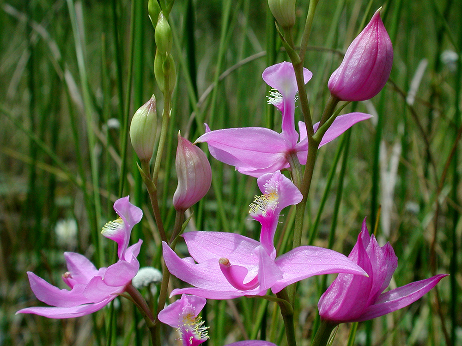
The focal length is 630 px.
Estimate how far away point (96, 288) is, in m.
0.129
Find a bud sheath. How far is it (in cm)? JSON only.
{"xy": [191, 175], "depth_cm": 13.4}
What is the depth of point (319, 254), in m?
0.119
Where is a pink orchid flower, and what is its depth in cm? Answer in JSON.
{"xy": [252, 255], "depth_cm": 13.0}
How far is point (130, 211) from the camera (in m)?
0.135
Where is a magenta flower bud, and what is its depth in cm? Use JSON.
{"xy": [364, 64], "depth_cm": 12.5}
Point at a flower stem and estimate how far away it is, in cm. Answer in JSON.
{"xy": [152, 197], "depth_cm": 13.4}
